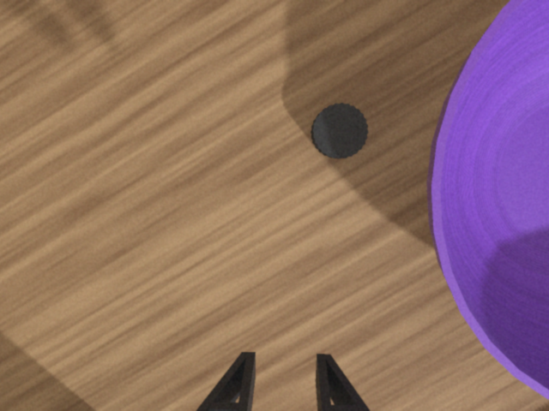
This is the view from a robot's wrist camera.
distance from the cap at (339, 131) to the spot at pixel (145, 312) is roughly 0.128 m
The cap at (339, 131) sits 0.181 m from the camera.
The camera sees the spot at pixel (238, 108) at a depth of 0.198 m.
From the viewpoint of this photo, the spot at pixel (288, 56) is 0.195 m away.
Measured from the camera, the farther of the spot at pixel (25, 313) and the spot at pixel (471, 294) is the spot at pixel (25, 313).
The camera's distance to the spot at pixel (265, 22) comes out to 0.193 m.
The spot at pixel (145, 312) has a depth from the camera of 0.212 m.
